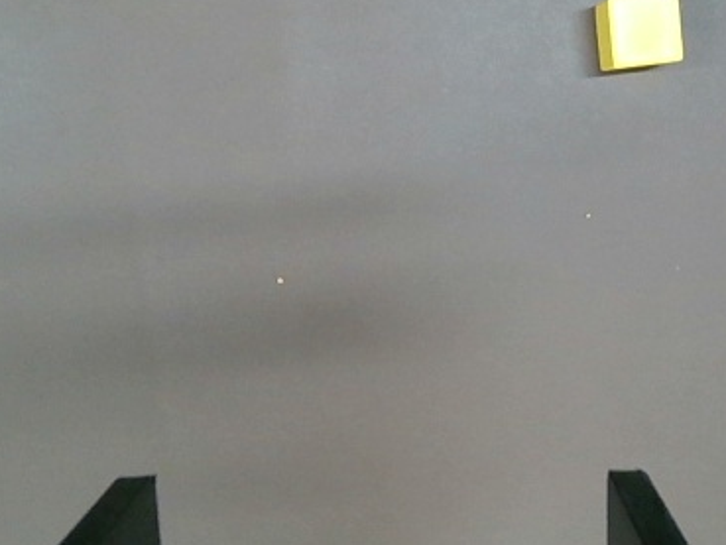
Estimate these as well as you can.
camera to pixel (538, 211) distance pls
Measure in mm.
580
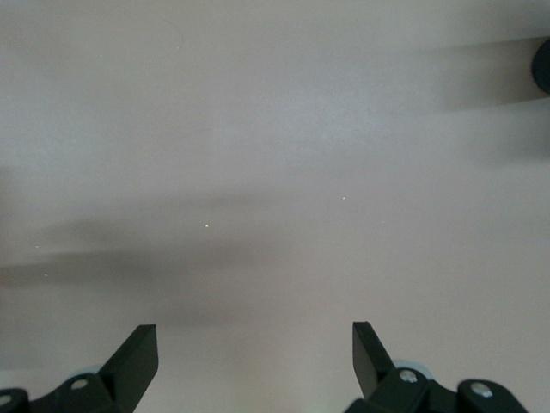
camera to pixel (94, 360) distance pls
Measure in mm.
639
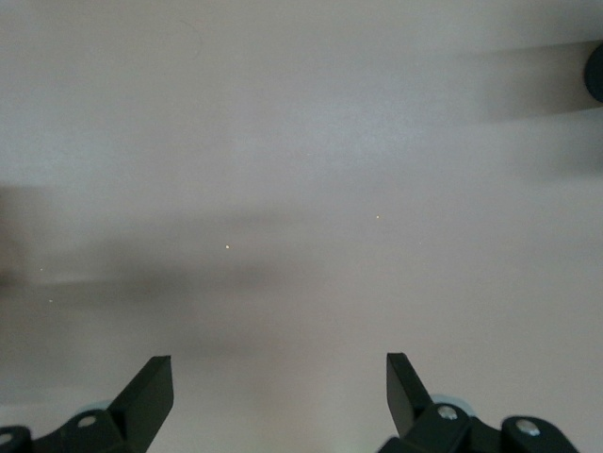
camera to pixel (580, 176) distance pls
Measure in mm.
571
